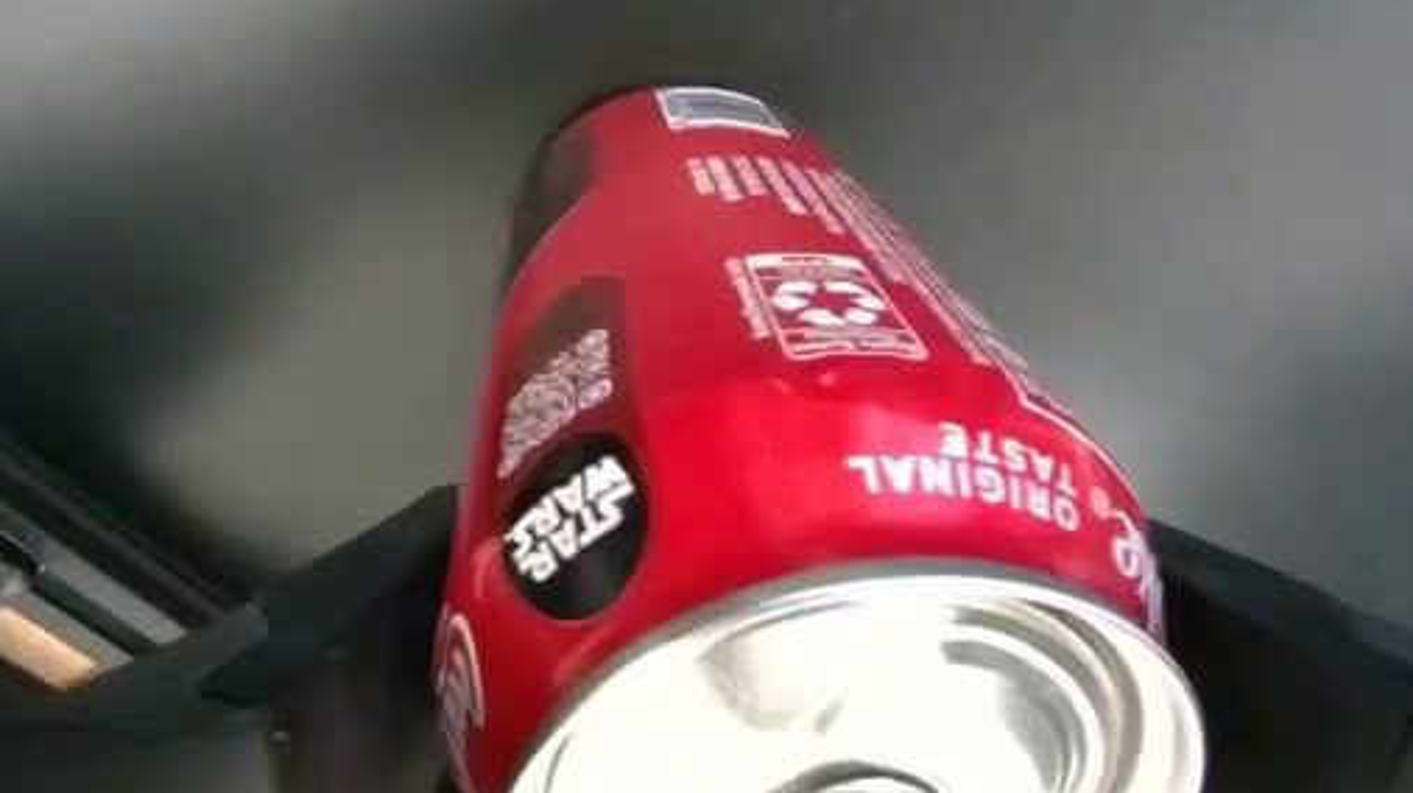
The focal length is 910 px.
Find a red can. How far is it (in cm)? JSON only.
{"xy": [802, 559], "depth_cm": 6.1}
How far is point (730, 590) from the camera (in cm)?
6.1
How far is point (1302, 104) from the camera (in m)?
0.178
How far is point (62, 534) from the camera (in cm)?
17.6
